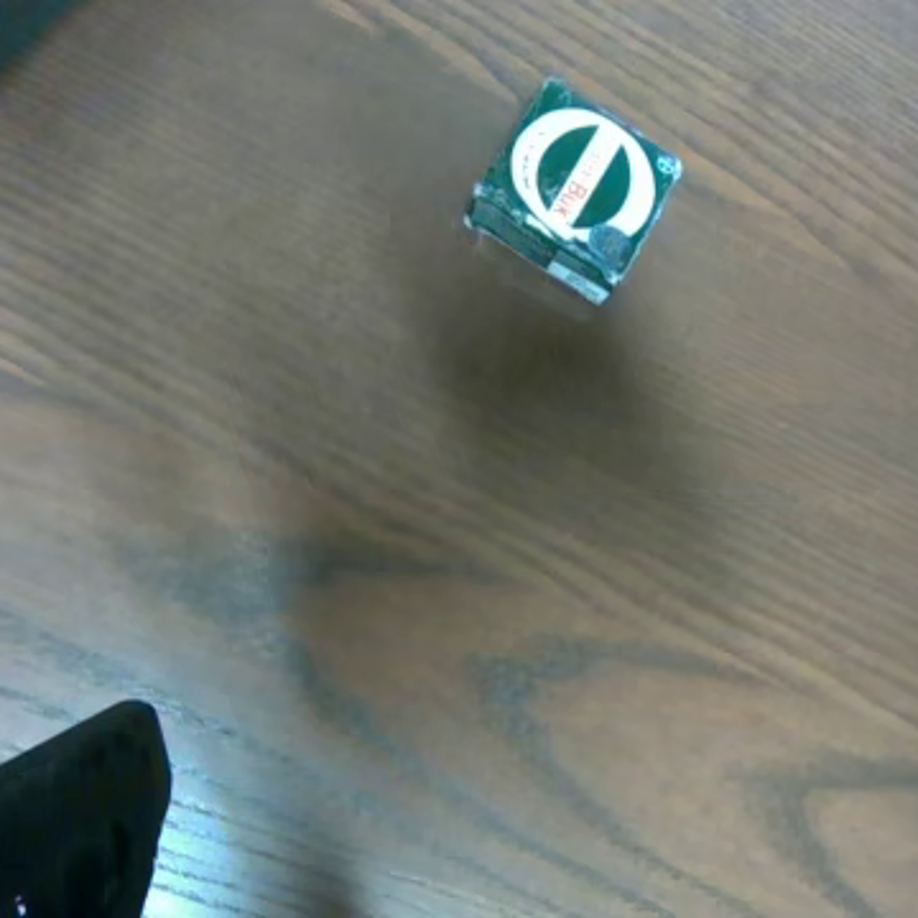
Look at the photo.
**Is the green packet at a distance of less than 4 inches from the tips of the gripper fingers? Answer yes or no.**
no

